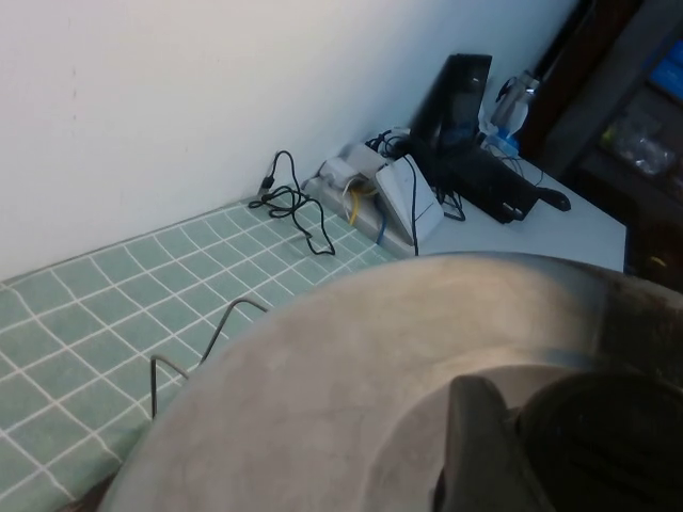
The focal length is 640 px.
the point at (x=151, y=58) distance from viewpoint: 21 in
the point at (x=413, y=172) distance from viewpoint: 44 in
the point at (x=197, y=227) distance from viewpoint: 34 in
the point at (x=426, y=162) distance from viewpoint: 49 in
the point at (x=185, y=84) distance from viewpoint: 24 in
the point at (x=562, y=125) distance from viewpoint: 72 in
